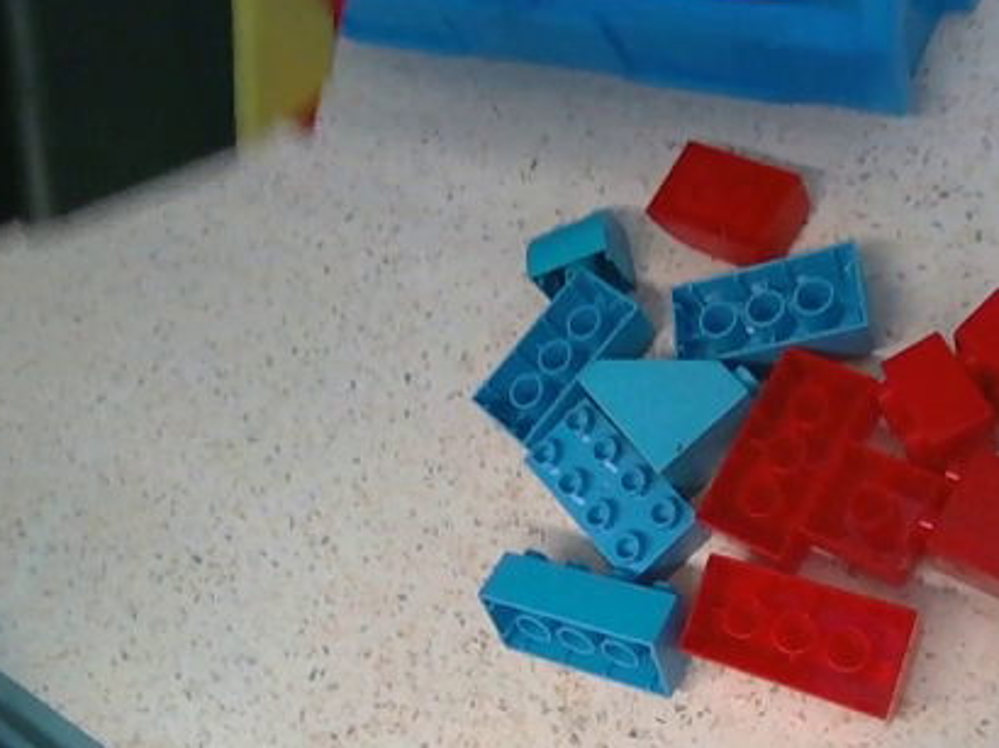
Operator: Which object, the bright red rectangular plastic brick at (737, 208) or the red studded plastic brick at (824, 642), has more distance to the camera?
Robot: The bright red rectangular plastic brick is the farther one.
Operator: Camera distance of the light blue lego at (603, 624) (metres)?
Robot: The light blue lego at (603, 624) sits about 0.290 metres away.
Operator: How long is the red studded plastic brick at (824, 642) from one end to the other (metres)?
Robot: 0.063 metres or so.
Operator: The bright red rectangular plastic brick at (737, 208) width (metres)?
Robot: About 0.035 metres across.
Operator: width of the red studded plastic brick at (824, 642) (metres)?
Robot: Roughly 0.030 metres.
